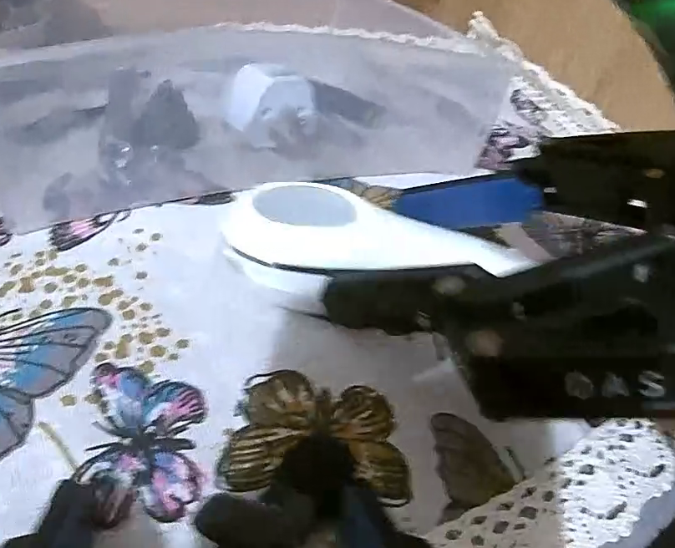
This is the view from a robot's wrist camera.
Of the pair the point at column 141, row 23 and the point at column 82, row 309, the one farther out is the point at column 141, row 23.
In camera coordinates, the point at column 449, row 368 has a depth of 17 centimeters.
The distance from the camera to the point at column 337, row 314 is 15 centimeters.
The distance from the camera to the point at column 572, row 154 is 17 centimeters.
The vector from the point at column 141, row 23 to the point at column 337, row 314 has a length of 26 centimeters.
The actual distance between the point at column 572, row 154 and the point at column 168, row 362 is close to 16 centimeters.
